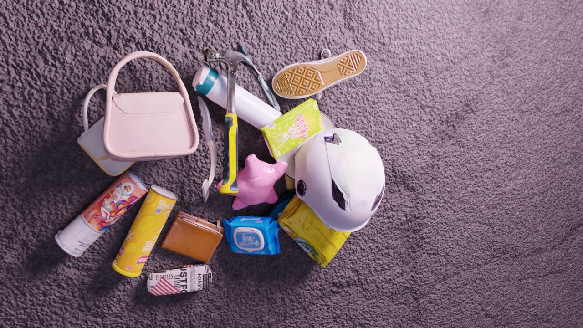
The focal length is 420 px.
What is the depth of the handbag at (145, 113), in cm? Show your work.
Edge pixels: (149, 51), (149, 160)
Actual size across the view ~ 23.2 cm
Size in pixels = 160 - 51 = 109 px
Distance = focal length * actual size / size in pixels = 420 * 23.2 / 109 = 89.4 cm
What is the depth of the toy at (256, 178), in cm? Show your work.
Edge pixels: (254, 154), (239, 209)
Actual size across the view ~ 14.4 cm
Size in pixels = sqrt((254 - 239)**2 + (209 - 154)**2) = 57 px
Distance = focal length * actual size / size in pixels = 420 * 14.4 / 57 = 106.1 cm
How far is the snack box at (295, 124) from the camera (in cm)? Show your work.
Edge pixels: (267, 145), (320, 112)
Actual size across the view ~ 15.4 cm
Size in pixels = sqrt((320 - 267)**2 + (145 - 112)**2) = 62 px
Distance = focal length * actual size / size in pixels = 420 * 15.4 / 62 = 104.3 cm
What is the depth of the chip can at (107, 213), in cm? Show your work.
Edge pixels: (62, 250), (138, 177)
Actual size across the view ~ 24.0 cm
Size in pixels = sqrt((138 - 62)**2 + (250 - 177)**2) = 105 px
Distance = focal length * actual size / size in pixels = 420 * 24.0 / 105 = 96.0 cm
